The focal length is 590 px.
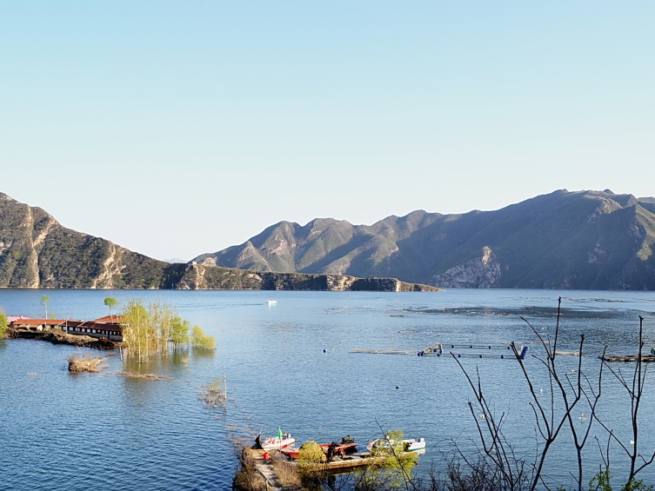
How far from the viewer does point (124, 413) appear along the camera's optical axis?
266ft

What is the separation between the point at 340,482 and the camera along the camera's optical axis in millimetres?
55653

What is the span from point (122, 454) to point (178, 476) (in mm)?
9968

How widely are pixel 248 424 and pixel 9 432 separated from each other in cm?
2802

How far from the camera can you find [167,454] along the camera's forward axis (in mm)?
63094

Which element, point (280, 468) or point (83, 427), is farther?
point (83, 427)

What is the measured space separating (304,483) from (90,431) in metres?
31.6

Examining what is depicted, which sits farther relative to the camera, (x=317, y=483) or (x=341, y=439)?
(x=341, y=439)

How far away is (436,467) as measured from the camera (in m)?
57.8

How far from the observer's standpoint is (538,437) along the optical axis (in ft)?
222

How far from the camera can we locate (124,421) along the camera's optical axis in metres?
76.6

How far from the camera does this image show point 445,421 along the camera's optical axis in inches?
2945

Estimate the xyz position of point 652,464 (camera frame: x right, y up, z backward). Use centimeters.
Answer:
(3222, -2180, -5691)

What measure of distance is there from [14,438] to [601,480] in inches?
2544

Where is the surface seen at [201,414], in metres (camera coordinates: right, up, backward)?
(-16.76, -22.79, -79.89)

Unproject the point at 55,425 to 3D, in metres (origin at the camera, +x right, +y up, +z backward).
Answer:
(-33.64, -22.45, -75.07)

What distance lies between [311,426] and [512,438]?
24.0 m

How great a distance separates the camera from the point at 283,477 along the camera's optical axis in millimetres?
54713

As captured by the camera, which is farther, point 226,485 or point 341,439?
point 341,439

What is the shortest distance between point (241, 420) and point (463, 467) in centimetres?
3150

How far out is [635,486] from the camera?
28.5 metres
